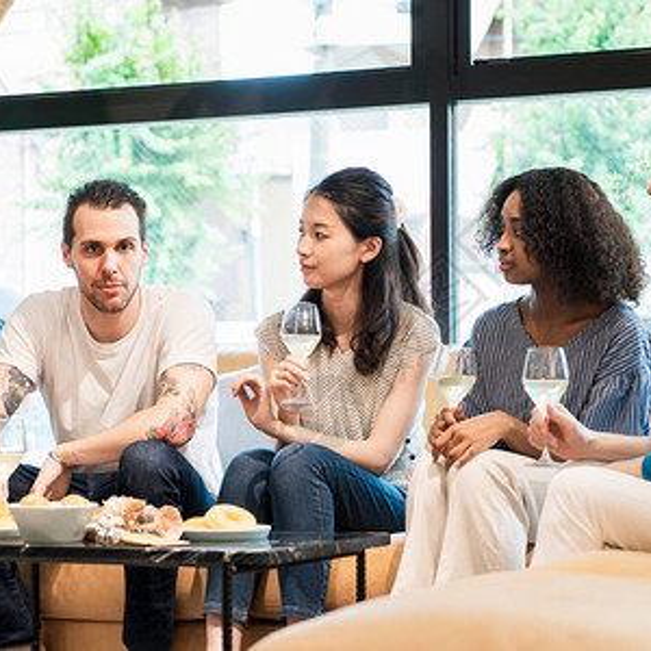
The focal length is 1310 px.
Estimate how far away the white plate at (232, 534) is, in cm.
249.2
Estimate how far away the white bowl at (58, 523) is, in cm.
251.2
